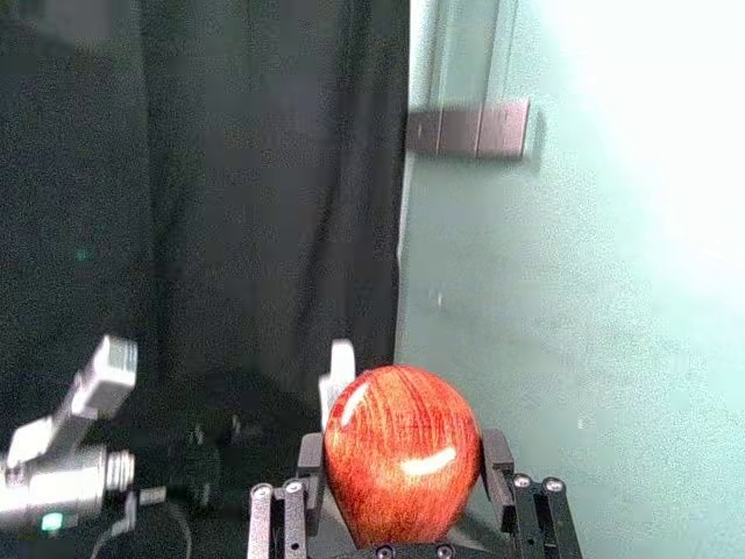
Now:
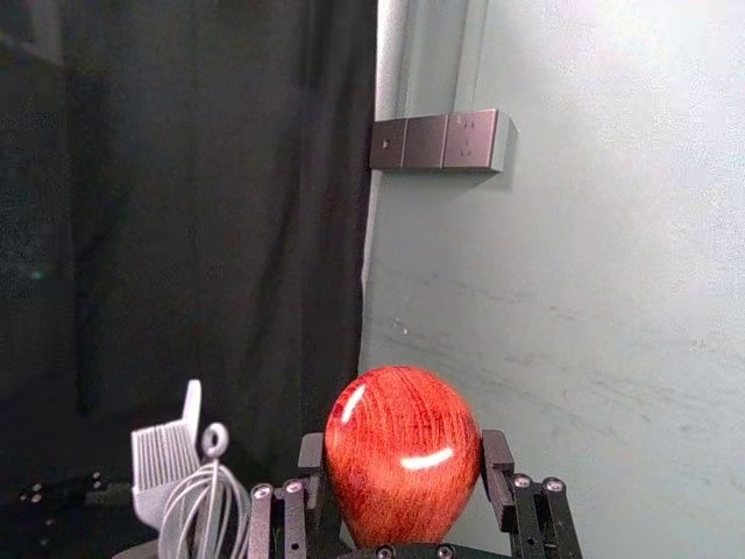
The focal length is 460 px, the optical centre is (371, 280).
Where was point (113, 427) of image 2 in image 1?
[187, 392]
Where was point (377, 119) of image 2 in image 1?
[411, 107]
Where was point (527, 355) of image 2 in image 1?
[554, 318]
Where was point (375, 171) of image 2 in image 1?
[409, 152]
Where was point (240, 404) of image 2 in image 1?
[291, 368]
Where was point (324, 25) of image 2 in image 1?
[362, 17]
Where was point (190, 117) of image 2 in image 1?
[247, 110]
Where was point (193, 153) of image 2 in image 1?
[250, 143]
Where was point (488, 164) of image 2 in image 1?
[520, 151]
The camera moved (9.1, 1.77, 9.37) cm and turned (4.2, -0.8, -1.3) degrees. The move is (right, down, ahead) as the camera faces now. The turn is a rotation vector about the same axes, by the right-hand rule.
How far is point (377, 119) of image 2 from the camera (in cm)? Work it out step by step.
Match in image 1: (411, 107)
Lens distortion: small
Corrected for the turn = (411, 107) rotated by (-4.2, 0.8, 1.3) degrees = (420, 145)
Shift in x = 420 - 377 = 43 px
Pixels from centre = 420 - 371 = 49 px
Depth = (focal length * move right - pixels from centre * move ahead) / shift = (460 * 9.1 - 49 * 9.37) / 43 = (4186 - 459.13) / 43 = 3726.87 / 43 = 86.7 cm
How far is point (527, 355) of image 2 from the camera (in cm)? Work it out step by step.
Match in image 1: (554, 318)
Lens distortion: small
Corrected for the turn = (554, 318) rotated by (-4.2, 0.8, 1.3) degrees = (562, 357)
Shift in x = 562 - 527 = 35 px
Pixels from centre = 562 - 371 = 191 px
Depth = (focal length * move right - pixels from centre * move ahead) / shift = (460 * 9.1 - 191 * 9.37) / 35 = (4186 - 1789.67) / 35 = 2396.33 / 35 = 68.5 cm
